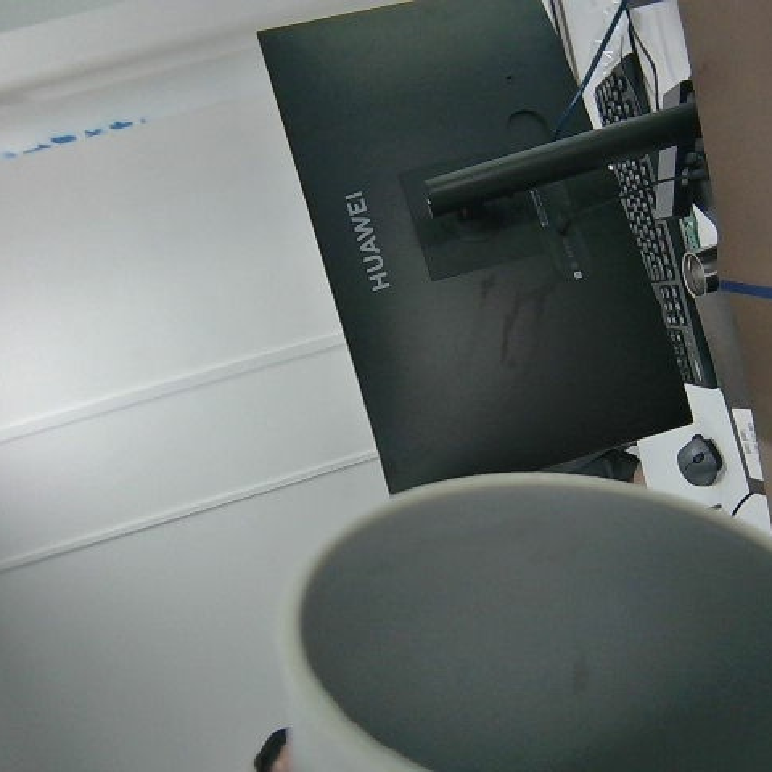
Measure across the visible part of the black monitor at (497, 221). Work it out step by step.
True size ~ 31.1 cm
Endpoints: (327, 271), (615, 188)
Size in pixels = sqrt((615 - 327)**2 + (271 - 188)**2) = 300 px
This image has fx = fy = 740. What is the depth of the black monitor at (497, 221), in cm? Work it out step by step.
Distance = focal length * true size / size in pixels = 740 * 31.1 / 300 = 76.7 cm
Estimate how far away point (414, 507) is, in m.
0.14
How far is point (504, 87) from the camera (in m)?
0.80
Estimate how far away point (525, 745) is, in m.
0.16
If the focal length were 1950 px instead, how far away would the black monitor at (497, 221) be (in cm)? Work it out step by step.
Distance = focal length * true size / size in pixels = 1950 * 31.1 / 300 = 202.2 cm
